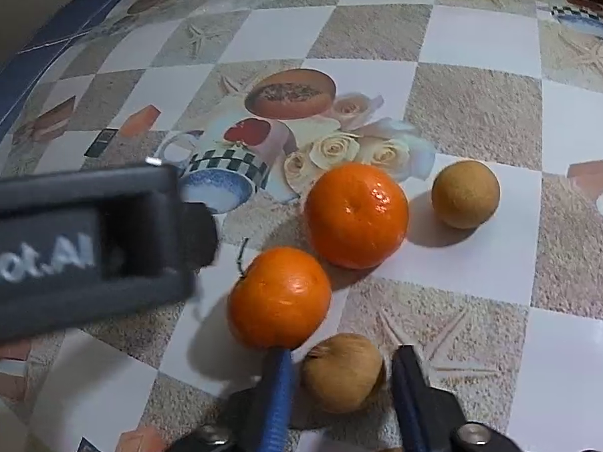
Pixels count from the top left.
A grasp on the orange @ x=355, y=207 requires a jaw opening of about 35 mm.
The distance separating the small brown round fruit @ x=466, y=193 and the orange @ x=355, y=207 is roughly 39 mm.
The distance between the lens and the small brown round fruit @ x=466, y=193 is 136 mm.
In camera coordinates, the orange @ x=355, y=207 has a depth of 132 mm.
